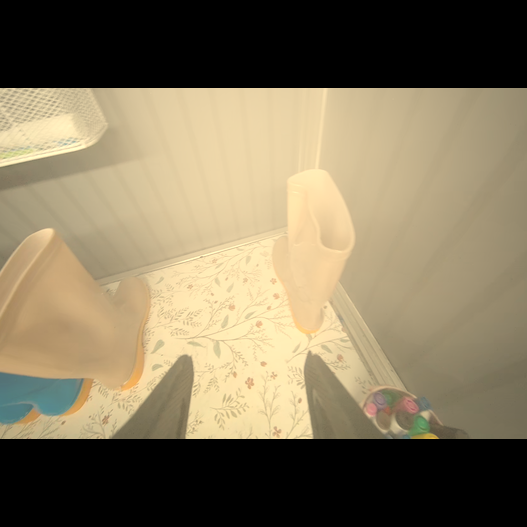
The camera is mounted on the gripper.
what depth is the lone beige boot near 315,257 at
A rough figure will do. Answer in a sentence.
The range from the camera to the lone beige boot near 315,257 is 0.27 m.
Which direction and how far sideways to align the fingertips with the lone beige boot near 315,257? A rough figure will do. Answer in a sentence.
Taken left-right from the claw, the lone beige boot near 315,257 is located 0.08 m to the right.
